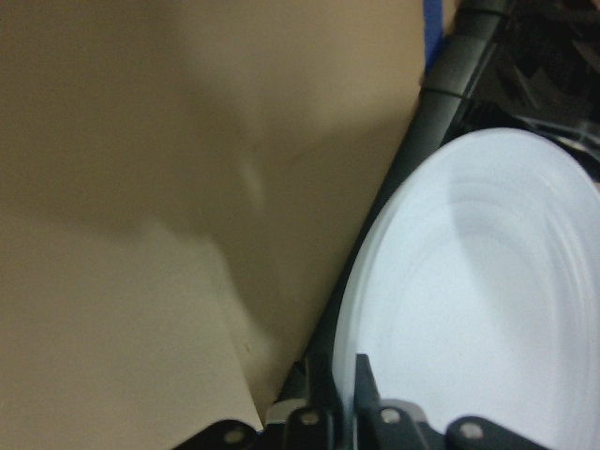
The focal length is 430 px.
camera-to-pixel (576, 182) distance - 0.194m
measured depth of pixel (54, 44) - 0.144m
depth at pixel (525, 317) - 0.220m
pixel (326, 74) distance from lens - 0.193m
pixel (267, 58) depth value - 0.178m
